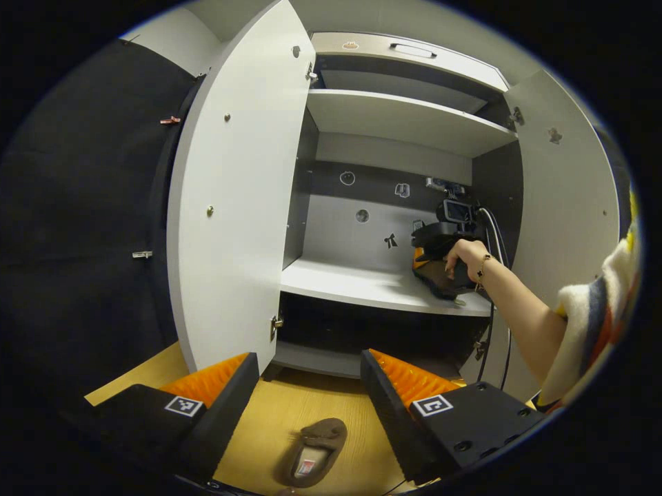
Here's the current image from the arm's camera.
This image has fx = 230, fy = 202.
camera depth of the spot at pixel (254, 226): 0.257 meters
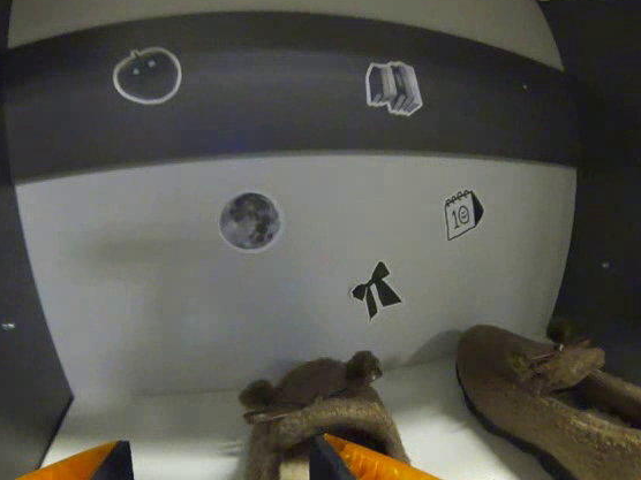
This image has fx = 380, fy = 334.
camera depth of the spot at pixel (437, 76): 0.228 meters
